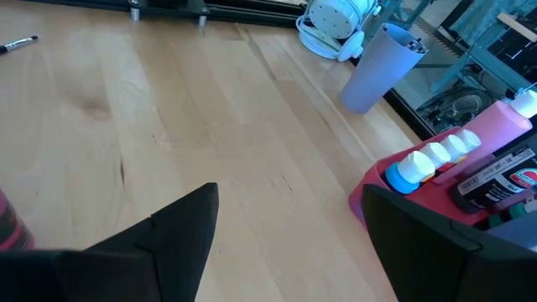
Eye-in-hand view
Distance between end-effector fingertips and the white cap at 416,166 (cm)? Reply in plain English.
=> The fingertips are 20.3 cm from the white cap at 416,166.
Distance between end-effector fingertips and the bottle at 502,122 (cm)? Reply in plain English.
=> The fingertips are 36.5 cm from the bottle at 502,122.
